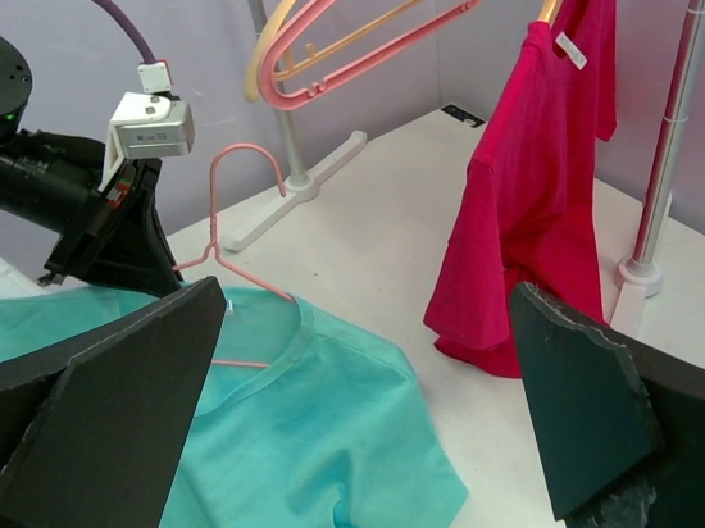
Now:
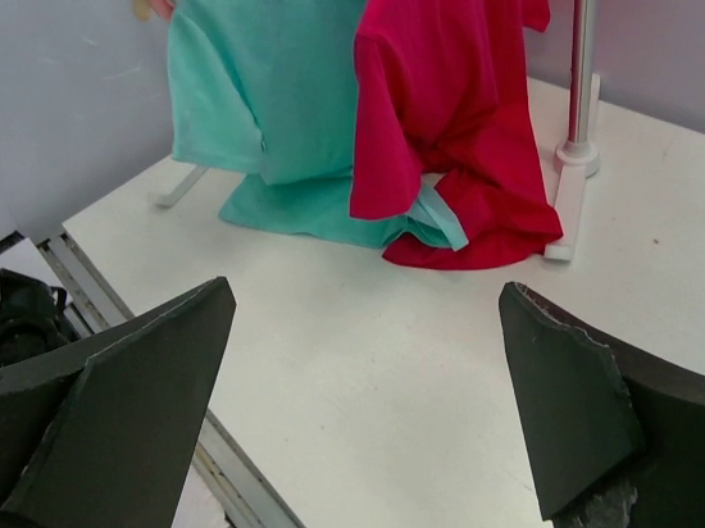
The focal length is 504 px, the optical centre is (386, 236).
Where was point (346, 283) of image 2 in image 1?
hidden
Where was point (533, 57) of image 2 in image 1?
[607, 163]
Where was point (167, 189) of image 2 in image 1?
[239, 235]
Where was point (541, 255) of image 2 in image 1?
hidden
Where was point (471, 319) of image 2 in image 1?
[510, 426]
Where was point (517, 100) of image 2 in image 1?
[585, 206]
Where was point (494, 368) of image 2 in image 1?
[527, 483]
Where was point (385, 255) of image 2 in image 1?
[436, 343]
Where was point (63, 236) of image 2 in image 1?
hidden
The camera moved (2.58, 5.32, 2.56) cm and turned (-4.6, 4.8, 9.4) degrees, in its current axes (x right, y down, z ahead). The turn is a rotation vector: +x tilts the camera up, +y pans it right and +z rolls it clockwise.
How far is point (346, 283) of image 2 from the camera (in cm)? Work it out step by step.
Match in image 1: hidden, so can't triangulate
Depth by eye ≈ 61.8 cm
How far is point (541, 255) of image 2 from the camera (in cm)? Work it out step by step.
Match in image 1: hidden, so can't triangulate
Depth by eye ≈ 59.8 cm
